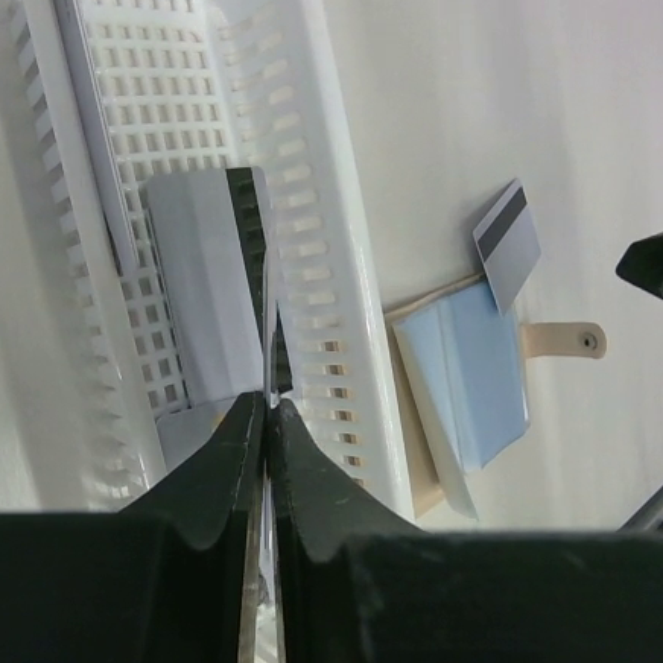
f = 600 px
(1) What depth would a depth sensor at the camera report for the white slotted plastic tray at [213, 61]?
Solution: Its depth is about 22.4 centimeters.
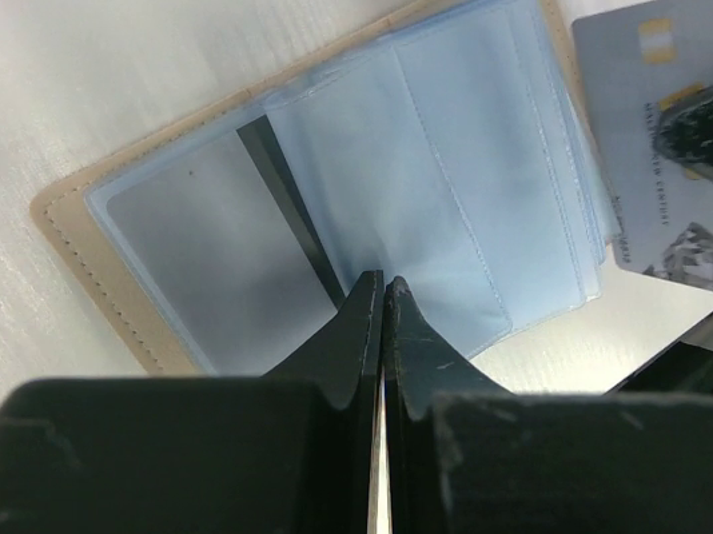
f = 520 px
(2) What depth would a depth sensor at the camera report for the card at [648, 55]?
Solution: Its depth is about 14.1 centimeters.
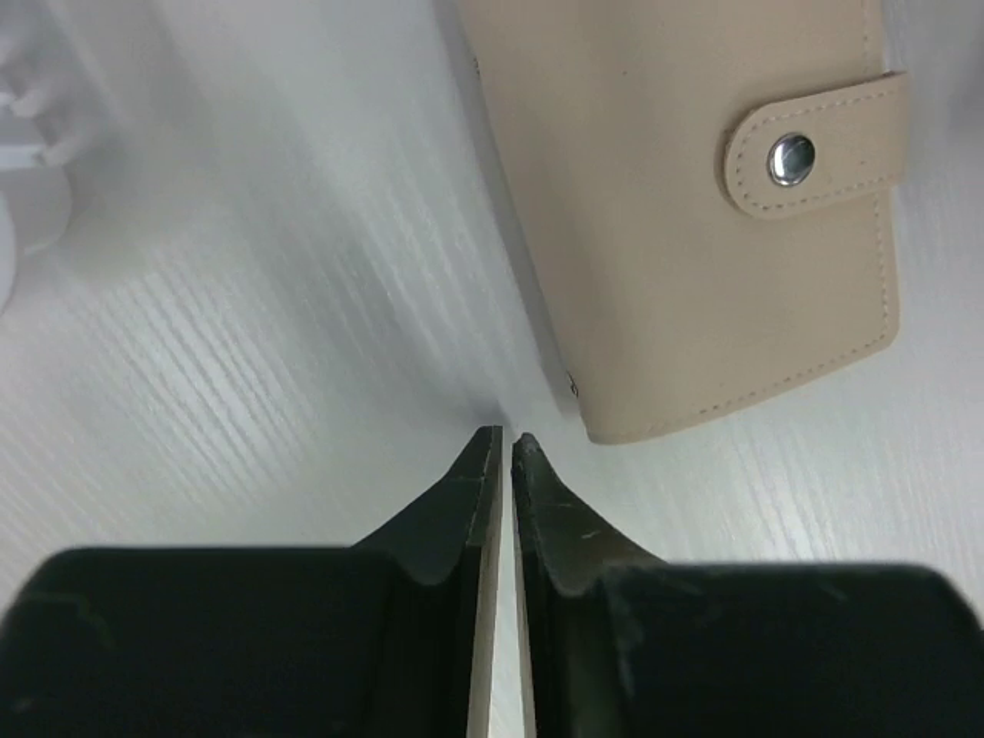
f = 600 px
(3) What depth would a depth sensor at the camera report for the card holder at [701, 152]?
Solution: Its depth is about 11.6 centimeters.
